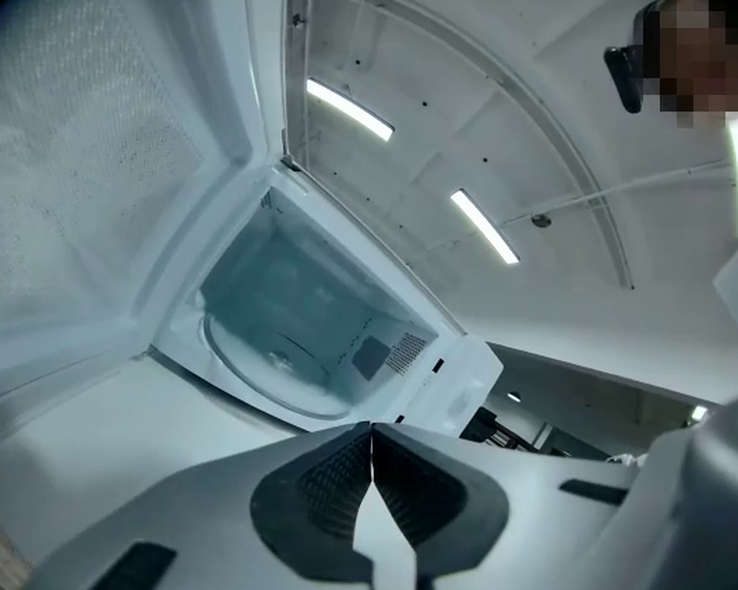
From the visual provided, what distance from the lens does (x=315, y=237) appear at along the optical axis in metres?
0.347

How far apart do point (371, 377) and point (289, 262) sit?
0.292m

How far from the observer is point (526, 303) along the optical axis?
10.147 feet

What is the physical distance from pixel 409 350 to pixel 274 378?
0.663 feet

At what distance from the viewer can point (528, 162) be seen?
200.1 centimetres

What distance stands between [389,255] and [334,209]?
8.2 centimetres

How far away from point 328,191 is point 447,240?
174.08 inches

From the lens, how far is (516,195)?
2.465 m

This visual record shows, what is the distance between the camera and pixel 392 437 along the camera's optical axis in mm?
82

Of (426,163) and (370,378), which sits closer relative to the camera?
(370,378)

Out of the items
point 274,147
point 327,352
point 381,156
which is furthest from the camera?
point 381,156

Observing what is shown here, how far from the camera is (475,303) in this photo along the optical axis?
4163 millimetres

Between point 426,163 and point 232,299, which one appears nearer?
point 232,299

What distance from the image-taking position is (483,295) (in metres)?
4.044

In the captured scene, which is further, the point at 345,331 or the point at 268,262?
the point at 345,331

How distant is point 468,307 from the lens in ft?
14.127

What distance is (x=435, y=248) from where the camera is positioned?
14.924 ft

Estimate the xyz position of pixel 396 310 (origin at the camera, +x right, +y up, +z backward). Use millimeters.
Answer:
(50, -27, -373)

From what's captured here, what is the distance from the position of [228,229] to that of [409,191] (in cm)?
421.0

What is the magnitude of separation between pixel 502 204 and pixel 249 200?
352.6 centimetres

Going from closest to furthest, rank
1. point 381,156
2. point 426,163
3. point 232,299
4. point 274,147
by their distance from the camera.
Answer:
point 274,147 → point 232,299 → point 426,163 → point 381,156

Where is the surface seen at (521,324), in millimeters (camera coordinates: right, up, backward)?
(2511, -434, -3006)

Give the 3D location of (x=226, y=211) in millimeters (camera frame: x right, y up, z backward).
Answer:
(-123, 76, -160)
